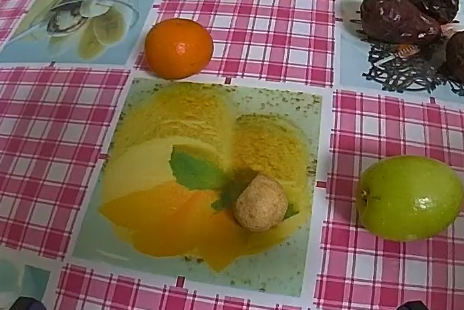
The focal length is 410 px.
the small brown-yellow fruit located at (259, 209) how wide
Answer in m.
0.022 m.
how far away is the small brown-yellow fruit located at (259, 209) from the camera in this shot
(a) 0.183 m
(b) 0.097 m
(c) 0.347 m
a
Which is the more faraway one, the small orange located at (177, 45) or the green fruit located at (408, 196)?
(a) the small orange
(b) the green fruit
a
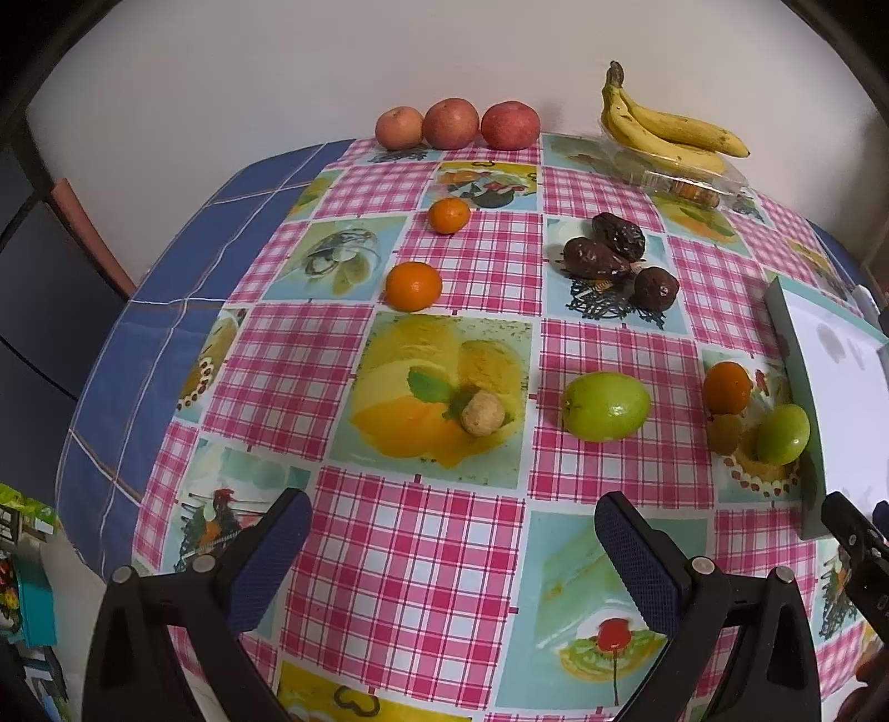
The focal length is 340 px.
how far away is the green fruit located at (603, 404) from the camera in this shot
(a) 0.070 m
(b) 0.106 m
(c) 0.161 m
(d) 0.243 m
c
Which is the more faraway one, the small orange located at (411, 284) or the small brown-yellow fruit located at (483, 415)?
(a) the small orange
(b) the small brown-yellow fruit
a
